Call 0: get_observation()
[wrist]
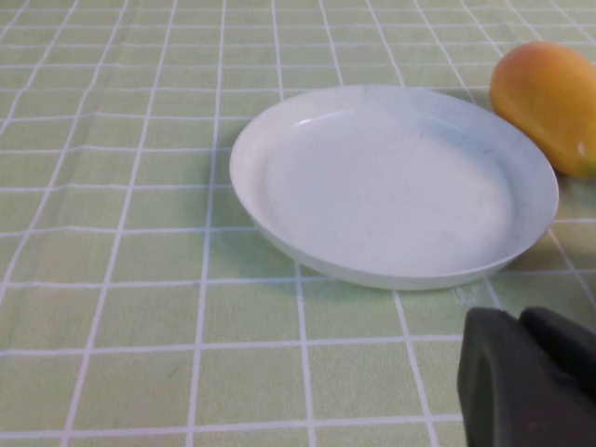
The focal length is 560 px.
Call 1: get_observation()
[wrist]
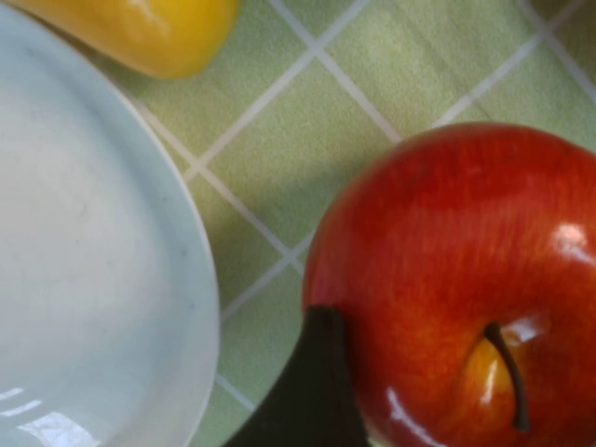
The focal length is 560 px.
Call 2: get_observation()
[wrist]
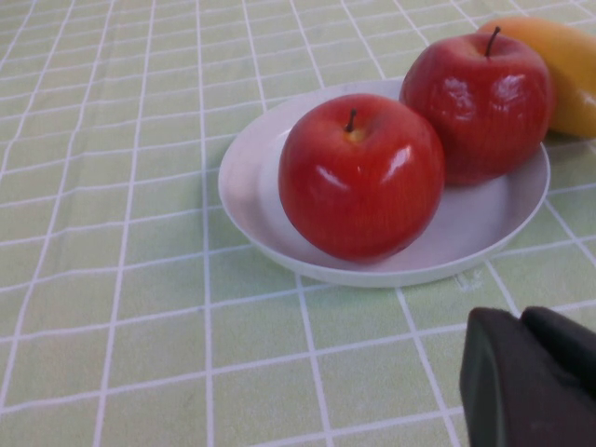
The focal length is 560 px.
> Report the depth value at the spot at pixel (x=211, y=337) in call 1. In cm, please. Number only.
16.4
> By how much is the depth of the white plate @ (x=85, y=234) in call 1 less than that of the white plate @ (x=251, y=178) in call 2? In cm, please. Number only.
18.2
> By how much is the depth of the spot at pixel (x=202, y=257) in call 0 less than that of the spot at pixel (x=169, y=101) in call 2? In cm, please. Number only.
15.5
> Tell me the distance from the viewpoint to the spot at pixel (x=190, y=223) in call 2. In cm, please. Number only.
33.9
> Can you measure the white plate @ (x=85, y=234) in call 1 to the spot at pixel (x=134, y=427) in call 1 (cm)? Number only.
6.9
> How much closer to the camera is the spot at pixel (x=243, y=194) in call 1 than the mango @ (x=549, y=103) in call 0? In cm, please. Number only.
17.6
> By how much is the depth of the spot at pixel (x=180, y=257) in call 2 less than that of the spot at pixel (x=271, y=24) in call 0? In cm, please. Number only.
21.0
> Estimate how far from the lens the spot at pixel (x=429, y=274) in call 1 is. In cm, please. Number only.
9.8
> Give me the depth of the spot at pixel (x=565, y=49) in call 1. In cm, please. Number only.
15.5
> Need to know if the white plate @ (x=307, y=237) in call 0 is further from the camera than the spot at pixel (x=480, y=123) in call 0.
nope
